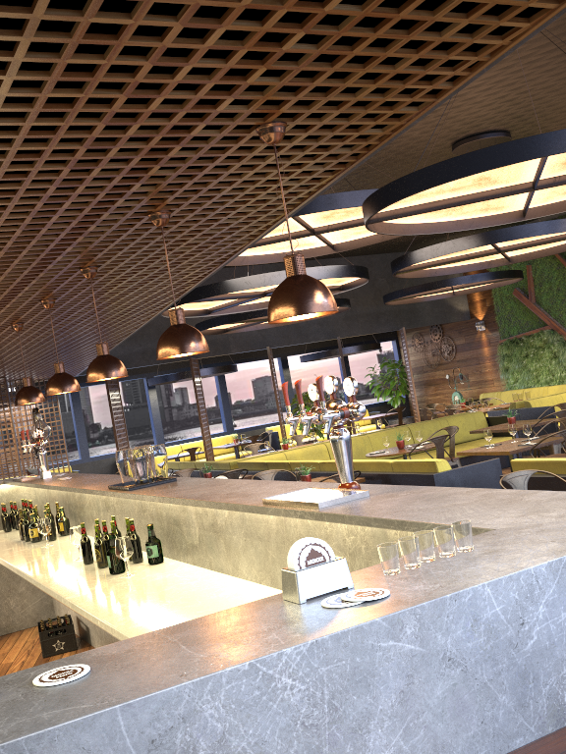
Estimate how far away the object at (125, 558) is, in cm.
471.4
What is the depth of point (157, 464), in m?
4.742
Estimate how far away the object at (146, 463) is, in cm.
501.5
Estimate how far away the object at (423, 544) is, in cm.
179.2
